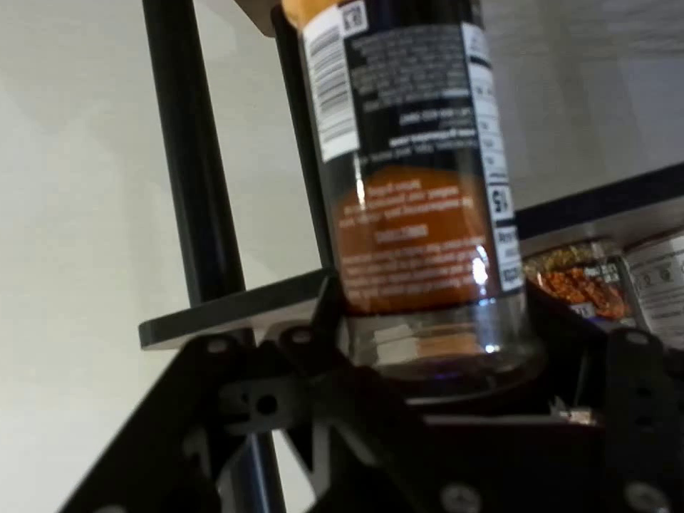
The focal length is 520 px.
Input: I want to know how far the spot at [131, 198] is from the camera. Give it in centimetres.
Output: 72.4 cm
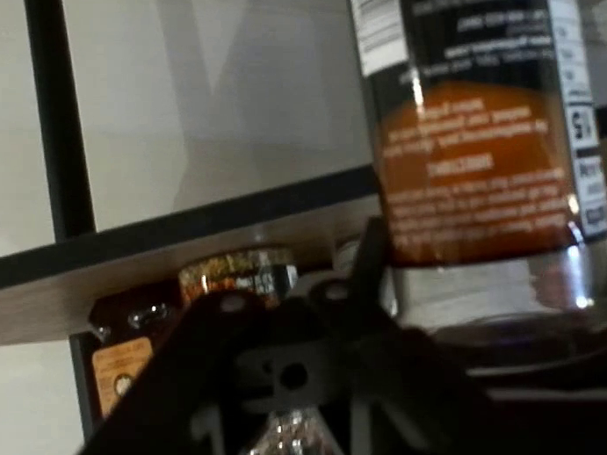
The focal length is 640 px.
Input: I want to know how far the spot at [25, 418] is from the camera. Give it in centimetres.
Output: 68.0 cm
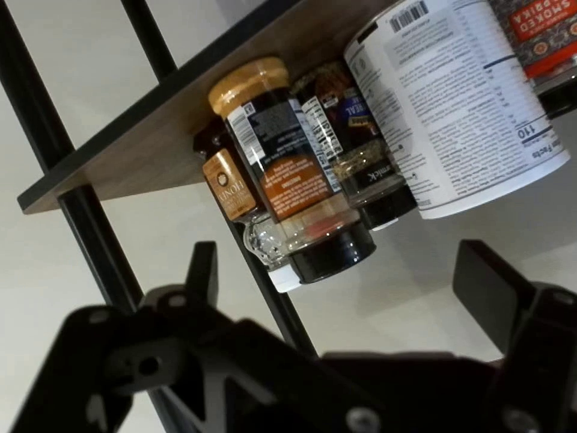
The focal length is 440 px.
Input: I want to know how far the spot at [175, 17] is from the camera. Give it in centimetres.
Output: 64.7 cm
